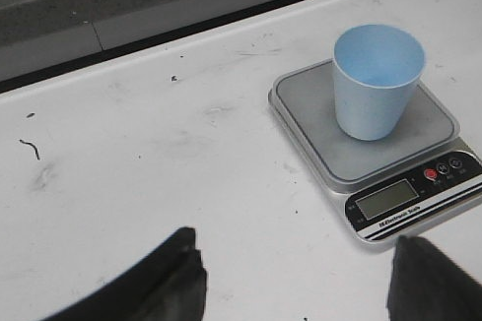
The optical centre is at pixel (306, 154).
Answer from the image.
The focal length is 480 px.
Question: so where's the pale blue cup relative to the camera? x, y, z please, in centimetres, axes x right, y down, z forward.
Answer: (6.4, -8.5, 42.9)

